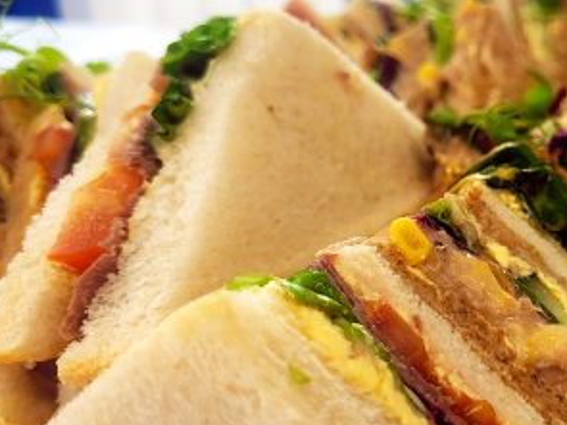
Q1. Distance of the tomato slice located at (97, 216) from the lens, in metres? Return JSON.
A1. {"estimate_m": 0.328}

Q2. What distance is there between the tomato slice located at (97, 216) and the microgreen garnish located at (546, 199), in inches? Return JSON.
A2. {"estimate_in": 4.2}

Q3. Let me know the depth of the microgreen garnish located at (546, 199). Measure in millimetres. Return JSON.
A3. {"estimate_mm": 329}

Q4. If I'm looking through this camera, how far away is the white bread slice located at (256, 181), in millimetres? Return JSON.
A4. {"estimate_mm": 340}

